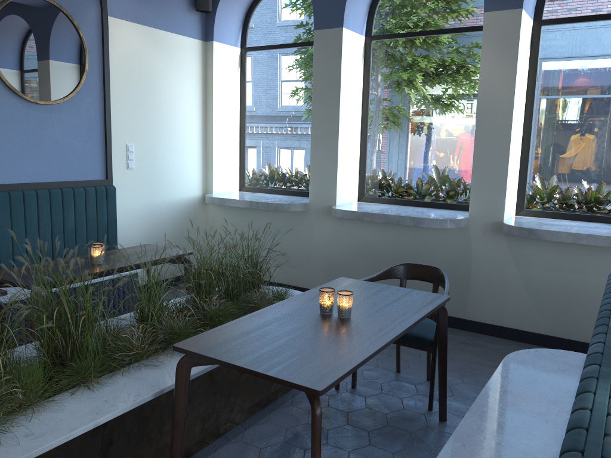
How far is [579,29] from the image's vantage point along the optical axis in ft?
14.4

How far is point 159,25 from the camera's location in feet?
17.4

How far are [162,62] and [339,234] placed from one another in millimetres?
2498

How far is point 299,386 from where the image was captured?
1.82 metres

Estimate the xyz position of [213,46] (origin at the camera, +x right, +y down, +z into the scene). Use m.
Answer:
(-1.01, -2.01, 5.82)

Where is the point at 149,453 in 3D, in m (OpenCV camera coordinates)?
(-0.71, 1.02, 2.39)

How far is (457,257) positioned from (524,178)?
3.08ft

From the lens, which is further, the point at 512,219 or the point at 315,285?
the point at 315,285

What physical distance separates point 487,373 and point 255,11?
461 cm

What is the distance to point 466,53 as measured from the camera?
16.0ft

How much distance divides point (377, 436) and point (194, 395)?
1038 mm

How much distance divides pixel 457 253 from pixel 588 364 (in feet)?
10.1

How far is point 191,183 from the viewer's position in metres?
5.92

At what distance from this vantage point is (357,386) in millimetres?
3507

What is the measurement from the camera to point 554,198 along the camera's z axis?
4.63m

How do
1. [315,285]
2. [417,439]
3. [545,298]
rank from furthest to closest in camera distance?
[315,285]
[545,298]
[417,439]

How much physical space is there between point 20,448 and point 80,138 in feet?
11.0

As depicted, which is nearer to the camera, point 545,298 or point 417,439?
point 417,439

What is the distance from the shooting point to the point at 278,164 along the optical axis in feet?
20.1

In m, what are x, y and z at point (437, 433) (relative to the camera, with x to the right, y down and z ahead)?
(0.74, 1.14, 2.96)

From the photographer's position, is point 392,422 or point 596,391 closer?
point 596,391

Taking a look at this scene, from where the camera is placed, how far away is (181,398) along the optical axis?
2.17m

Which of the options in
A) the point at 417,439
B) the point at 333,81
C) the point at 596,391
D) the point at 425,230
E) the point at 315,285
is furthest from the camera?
the point at 315,285
